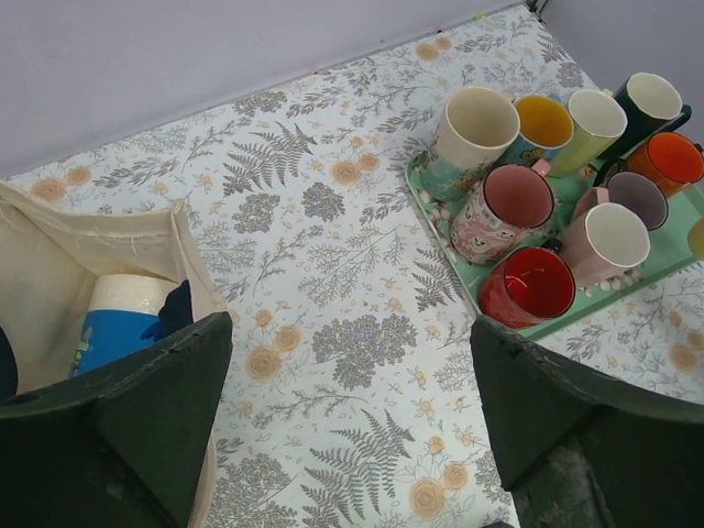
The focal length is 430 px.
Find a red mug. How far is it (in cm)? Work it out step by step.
Pixel: (529, 290)
Endpoints: (500, 264), (553, 317)
Apparent span = √((553 − 500)² + (317 − 264)²) = 75 px
Physical span ≈ 9.0 cm
Distance = focal length × physical span / apparent span = 430 × 9.0 / 75 = 51.6 cm
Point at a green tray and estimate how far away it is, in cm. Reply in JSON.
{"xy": [671, 255], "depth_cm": 63.9}
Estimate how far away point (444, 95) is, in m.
0.698
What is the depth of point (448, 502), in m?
0.476
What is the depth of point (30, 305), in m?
0.364
